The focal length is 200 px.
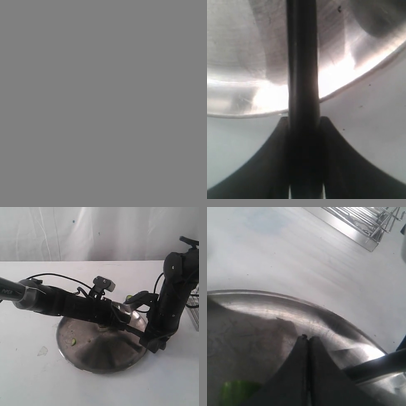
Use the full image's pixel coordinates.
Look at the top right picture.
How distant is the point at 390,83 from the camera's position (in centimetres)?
13.6

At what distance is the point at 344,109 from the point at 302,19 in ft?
0.232

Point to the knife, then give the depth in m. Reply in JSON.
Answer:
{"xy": [302, 62], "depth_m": 0.104}

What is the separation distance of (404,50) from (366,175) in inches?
3.58

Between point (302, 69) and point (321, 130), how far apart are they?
33 millimetres

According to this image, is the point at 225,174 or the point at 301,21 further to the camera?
the point at 225,174

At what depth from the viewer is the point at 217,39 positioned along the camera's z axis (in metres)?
0.137

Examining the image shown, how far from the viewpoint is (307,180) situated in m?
0.106

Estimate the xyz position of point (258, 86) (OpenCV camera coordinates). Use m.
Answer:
(-0.035, -0.009, 0.146)

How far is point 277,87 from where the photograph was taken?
0.145 meters

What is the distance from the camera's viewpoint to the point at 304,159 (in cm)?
10.6

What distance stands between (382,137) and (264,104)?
0.089 meters

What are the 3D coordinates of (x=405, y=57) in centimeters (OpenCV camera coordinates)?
(6.2, -2.6, 13.0)

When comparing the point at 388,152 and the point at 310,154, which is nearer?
the point at 310,154

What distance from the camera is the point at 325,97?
0.145m

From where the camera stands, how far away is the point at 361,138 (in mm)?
154

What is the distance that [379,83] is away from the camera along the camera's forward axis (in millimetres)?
137

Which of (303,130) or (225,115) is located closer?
(303,130)
